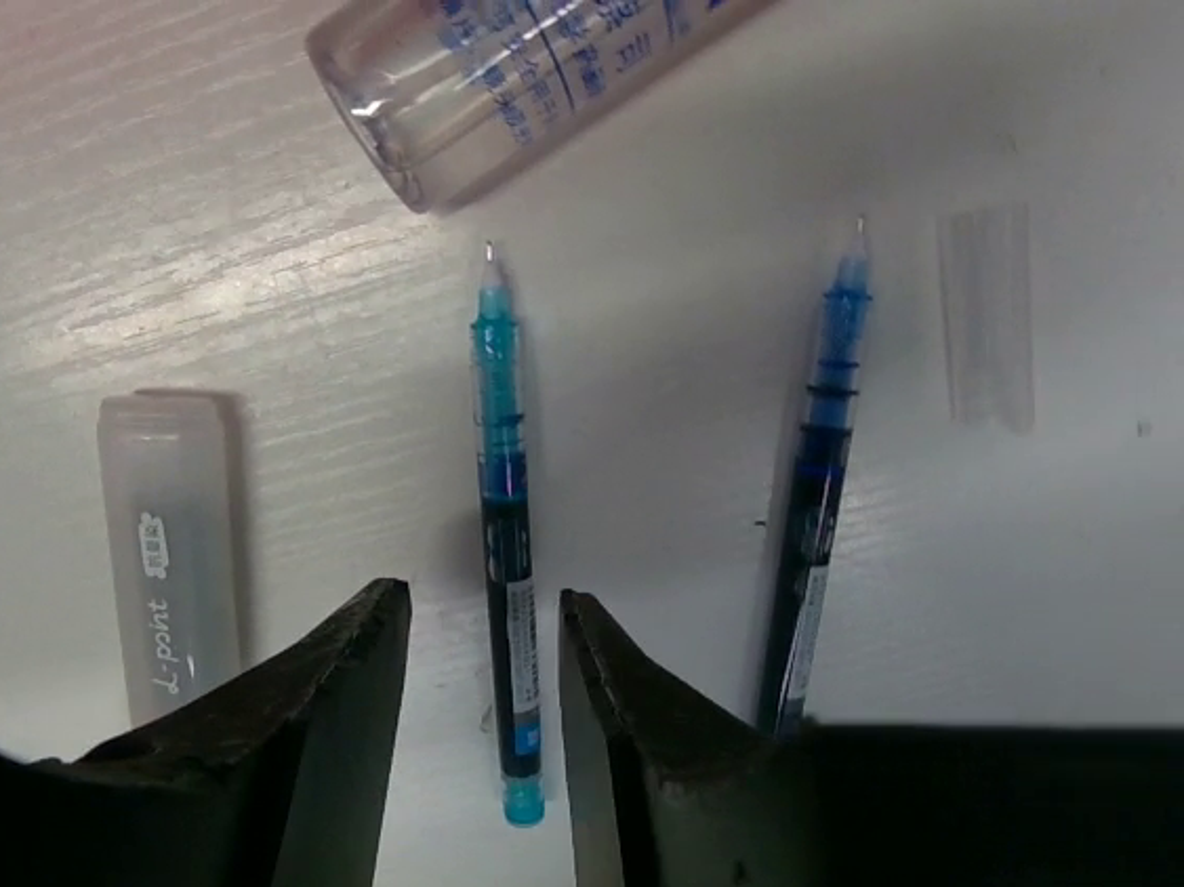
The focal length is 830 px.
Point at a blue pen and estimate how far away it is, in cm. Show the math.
Pixel: (507, 572)
Opposite edges: (489, 244), (522, 823)
Apparent size = √((522 - 489)² + (823 - 244)²) = 580 px
Actual size ≈ 12.4 cm
Depth = focal length · actual size / apparent size = 830 · 12.4 / 580 = 17.7 cm
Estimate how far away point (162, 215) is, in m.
0.15
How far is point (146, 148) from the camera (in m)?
0.15
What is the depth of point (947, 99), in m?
0.14
